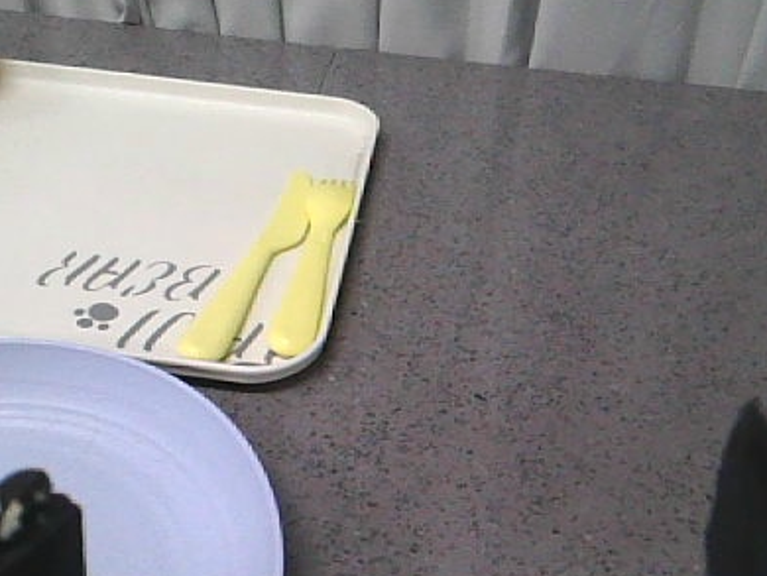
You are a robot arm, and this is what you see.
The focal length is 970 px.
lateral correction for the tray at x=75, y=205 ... left
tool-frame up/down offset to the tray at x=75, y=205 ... 0.082 metres down
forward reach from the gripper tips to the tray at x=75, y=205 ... 0.404 metres
